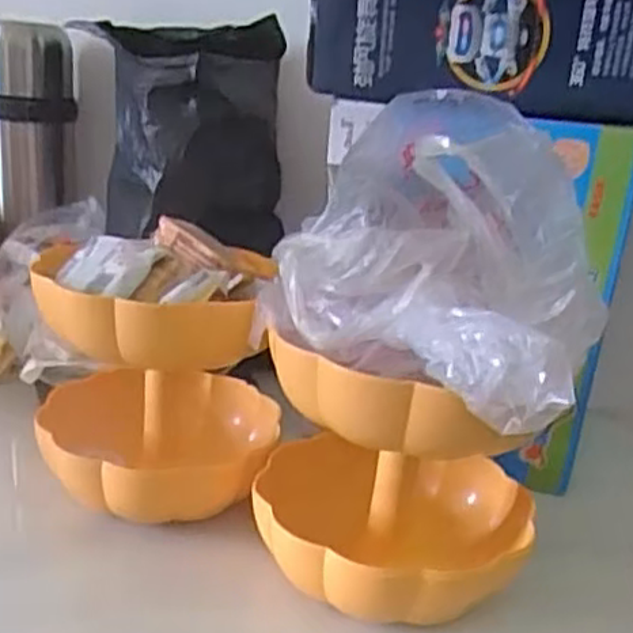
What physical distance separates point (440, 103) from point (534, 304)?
13.0 centimetres

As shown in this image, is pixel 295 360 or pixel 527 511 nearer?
pixel 295 360

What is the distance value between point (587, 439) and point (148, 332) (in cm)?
53.0

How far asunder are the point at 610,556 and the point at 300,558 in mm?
234

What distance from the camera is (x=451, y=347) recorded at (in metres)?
0.419

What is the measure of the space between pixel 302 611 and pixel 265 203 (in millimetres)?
401

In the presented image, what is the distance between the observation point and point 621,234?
0.631 m

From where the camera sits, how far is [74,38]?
2.881ft

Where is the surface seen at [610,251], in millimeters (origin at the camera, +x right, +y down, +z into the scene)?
(212, -44, 634)

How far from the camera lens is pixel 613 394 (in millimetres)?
870

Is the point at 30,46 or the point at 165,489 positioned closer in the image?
the point at 165,489

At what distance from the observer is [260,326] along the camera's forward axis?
20.88 inches

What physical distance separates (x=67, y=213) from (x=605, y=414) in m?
0.592

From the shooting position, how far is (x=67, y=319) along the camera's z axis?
21.57 inches

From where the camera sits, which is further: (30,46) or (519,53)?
(30,46)

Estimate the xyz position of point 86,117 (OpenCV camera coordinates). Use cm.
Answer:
(-25.9, -21.9, 97.2)

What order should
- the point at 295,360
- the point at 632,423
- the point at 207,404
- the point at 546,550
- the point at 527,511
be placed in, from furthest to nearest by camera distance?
the point at 632,423 > the point at 207,404 > the point at 546,550 > the point at 527,511 > the point at 295,360

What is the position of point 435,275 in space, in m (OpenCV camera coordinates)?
(0.062, -0.020, 0.453)

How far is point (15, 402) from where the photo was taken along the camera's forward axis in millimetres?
780

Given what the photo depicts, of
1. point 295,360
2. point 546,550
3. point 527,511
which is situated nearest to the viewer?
point 295,360

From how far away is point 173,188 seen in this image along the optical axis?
0.791m

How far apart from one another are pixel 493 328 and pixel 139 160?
0.464m

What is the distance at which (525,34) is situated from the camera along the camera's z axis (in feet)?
2.001
